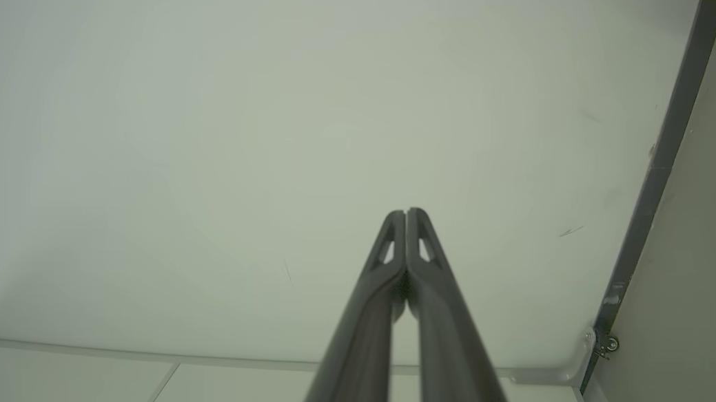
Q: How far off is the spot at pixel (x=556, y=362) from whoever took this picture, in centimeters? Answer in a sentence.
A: Seen from the camera, the spot at pixel (x=556, y=362) lies at a depth of 92.2 centimeters.
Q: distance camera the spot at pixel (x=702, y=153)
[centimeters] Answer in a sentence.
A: The estimated depth of the spot at pixel (x=702, y=153) from the camera is 56.6 centimeters.
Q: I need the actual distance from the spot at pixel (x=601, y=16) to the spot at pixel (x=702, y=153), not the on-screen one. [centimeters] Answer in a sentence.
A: The segment joining the spot at pixel (x=601, y=16) and the spot at pixel (x=702, y=153) has a length of 31.6 centimeters.
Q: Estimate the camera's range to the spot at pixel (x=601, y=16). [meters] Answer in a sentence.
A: Along the camera's viewing axis, the spot at pixel (x=601, y=16) is 0.552 meters out.
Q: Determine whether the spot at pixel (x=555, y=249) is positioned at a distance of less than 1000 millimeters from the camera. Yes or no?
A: yes
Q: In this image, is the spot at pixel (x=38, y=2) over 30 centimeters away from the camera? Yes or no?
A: yes
